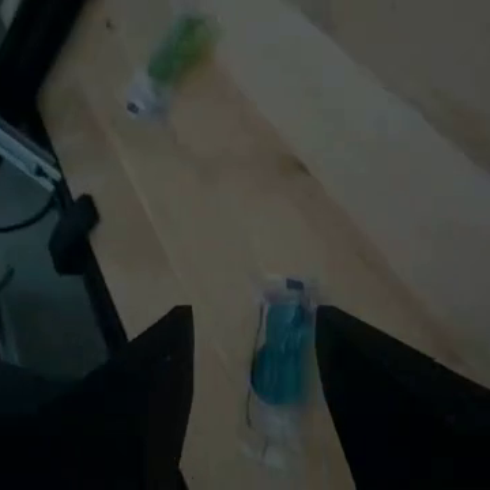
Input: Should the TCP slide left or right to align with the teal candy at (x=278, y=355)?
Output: right
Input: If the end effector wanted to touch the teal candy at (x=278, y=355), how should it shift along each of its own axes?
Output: right 15 mm; down 53 mm; forward 62 mm
